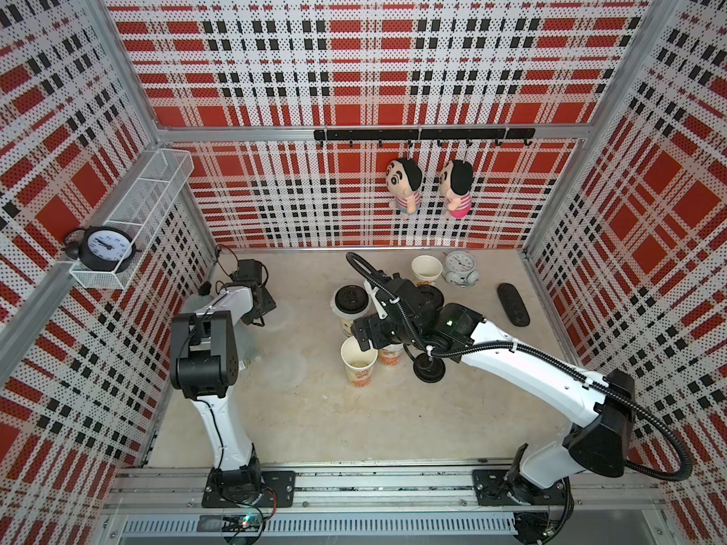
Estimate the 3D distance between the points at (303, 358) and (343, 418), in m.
0.209
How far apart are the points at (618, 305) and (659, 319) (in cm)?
12.1
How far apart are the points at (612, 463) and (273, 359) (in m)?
0.790
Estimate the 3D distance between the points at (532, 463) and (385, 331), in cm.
36.1
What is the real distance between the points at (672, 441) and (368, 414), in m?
0.608
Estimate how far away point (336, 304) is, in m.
0.877
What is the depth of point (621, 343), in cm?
84.7
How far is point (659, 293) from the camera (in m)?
0.738
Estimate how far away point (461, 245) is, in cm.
127.6
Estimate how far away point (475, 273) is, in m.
1.104
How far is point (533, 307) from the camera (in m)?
1.073
